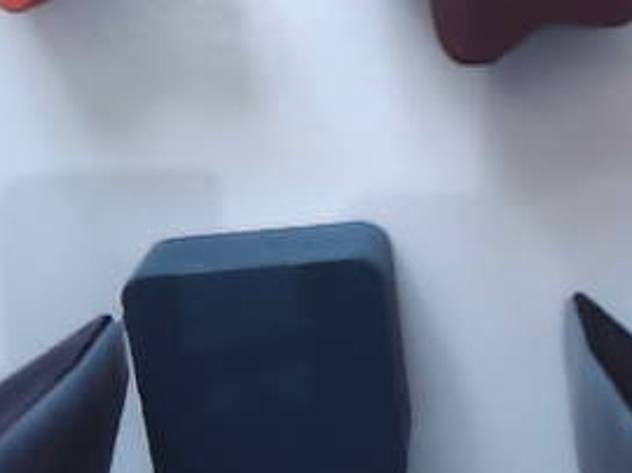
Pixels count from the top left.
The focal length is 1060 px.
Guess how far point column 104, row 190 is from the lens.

Roughly 14.9 cm from the viewpoint.

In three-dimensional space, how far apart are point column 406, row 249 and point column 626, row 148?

Close to 3.3 cm.

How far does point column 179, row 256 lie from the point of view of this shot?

I'd say 14.2 cm.

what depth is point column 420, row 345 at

Somewhere near 15.2 cm.

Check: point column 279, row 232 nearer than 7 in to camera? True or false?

true

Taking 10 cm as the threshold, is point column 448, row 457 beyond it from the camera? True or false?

true

